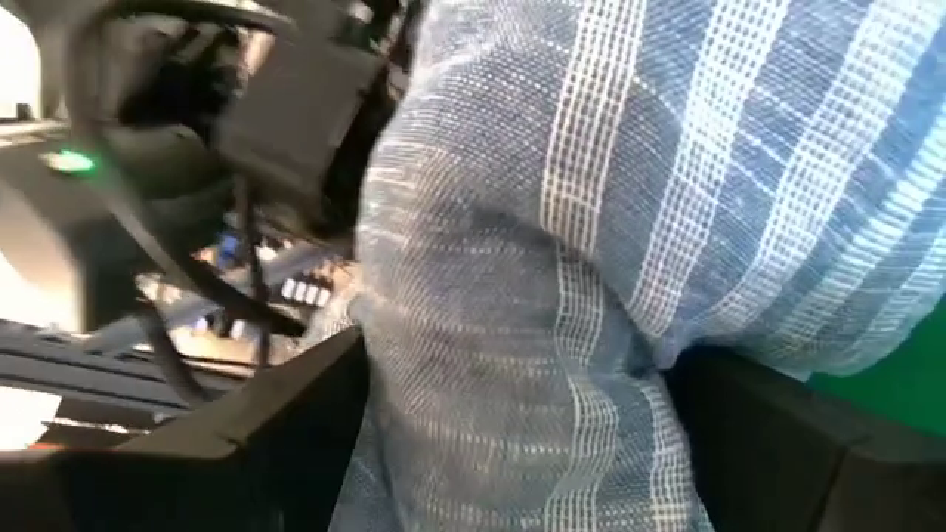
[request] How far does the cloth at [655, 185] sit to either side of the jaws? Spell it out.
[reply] right fifteen millimetres
